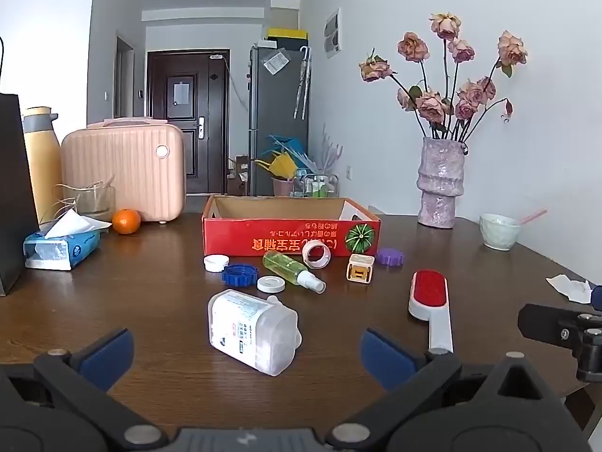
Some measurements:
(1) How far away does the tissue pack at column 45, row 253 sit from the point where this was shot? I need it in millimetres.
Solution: 551
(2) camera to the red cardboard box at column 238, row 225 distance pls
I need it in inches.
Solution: 25
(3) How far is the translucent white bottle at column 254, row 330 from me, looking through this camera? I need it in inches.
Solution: 13
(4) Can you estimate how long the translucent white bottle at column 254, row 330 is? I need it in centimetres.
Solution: 10
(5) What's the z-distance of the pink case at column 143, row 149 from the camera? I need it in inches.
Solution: 31
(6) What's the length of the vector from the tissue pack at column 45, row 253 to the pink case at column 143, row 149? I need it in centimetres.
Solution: 34
